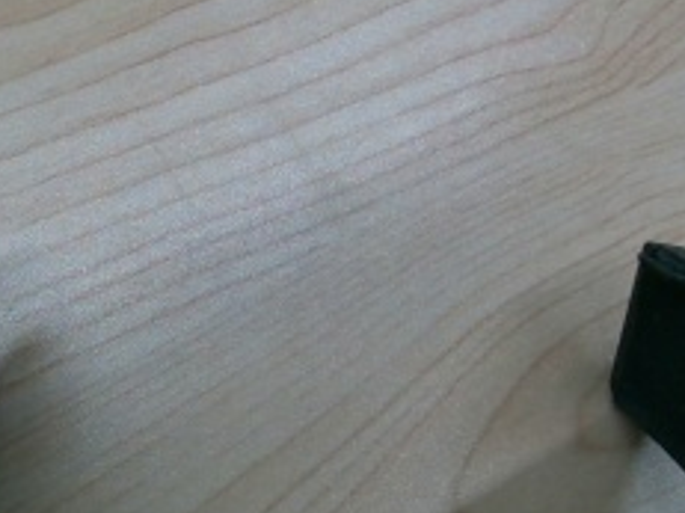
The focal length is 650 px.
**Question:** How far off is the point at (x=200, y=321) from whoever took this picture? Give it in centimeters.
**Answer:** 9.6

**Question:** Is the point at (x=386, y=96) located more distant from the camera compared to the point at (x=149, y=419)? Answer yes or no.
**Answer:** Yes

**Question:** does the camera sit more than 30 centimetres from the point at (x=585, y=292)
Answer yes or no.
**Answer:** No

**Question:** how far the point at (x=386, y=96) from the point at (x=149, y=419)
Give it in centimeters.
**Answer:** 6.9

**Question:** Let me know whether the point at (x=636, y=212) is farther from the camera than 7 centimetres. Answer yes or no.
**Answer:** Yes

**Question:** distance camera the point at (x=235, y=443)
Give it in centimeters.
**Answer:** 8.9

